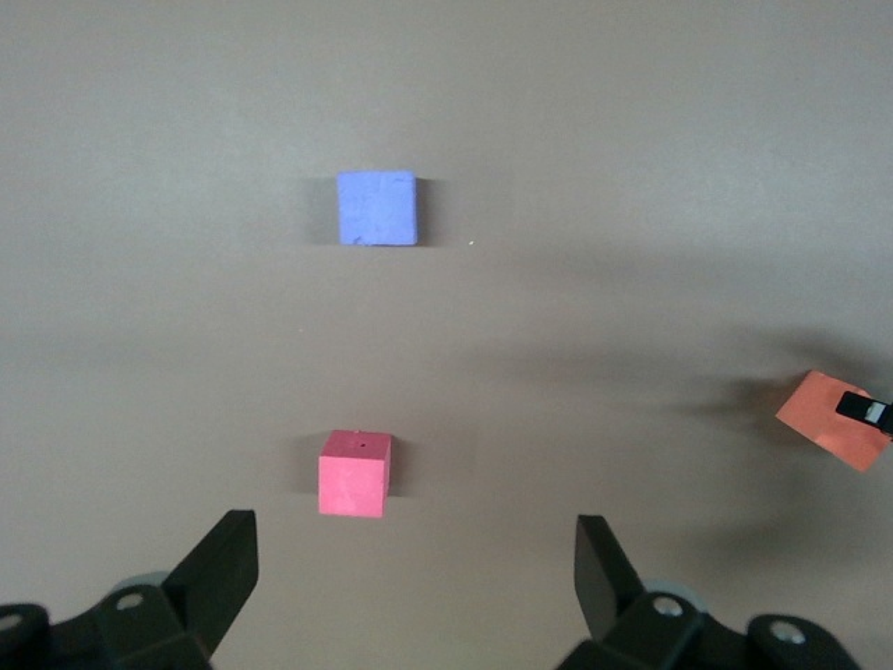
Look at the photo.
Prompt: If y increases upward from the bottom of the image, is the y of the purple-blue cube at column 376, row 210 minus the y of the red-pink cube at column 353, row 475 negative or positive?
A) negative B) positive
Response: B

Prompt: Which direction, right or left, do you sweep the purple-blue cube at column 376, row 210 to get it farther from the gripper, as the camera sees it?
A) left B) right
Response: A

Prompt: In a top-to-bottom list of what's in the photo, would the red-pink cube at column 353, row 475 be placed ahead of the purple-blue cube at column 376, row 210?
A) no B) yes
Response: A

